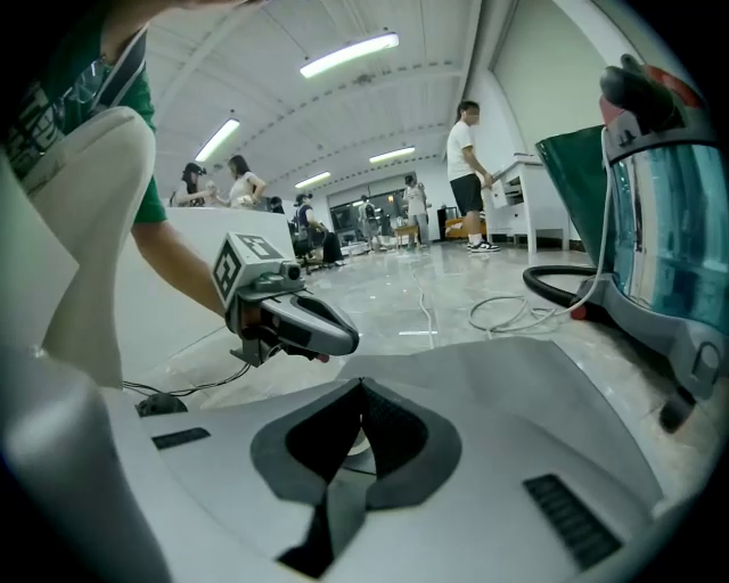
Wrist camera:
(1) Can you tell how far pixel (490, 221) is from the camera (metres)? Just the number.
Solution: 1.73
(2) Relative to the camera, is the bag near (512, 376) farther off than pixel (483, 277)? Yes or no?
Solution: no
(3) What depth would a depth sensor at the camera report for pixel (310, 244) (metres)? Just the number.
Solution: 2.28
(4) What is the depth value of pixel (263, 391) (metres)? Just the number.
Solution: 0.26
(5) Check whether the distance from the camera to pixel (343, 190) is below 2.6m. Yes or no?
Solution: no
